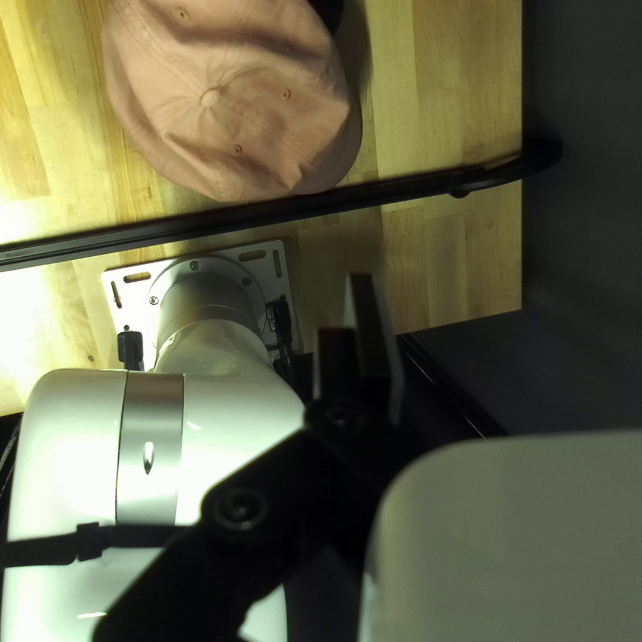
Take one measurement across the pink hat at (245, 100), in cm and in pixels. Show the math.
Real span ≈ 18.8 cm
Endpoints: (110, 100), (353, 100)
Apparent span = 353 − 110 = 243 px
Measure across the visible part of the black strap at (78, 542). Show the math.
Real span ≈ 9.7 cm
Endpoints: (3, 557), (174, 525)
Apparent span = √((174 − 3)² + (557 − 525)²) = 174 px
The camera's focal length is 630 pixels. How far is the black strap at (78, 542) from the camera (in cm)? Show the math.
Distance = focal length × real span ÷ apparent span = 630 × 9.7 ÷ 174 = 35.1 cm
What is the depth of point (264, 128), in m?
0.512
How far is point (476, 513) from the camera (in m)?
0.068
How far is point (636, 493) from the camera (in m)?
0.069
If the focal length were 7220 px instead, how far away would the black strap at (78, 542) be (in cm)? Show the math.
Distance = focal length × real span ÷ apparent span = 7220 × 9.7 ÷ 174 = 402.5 cm
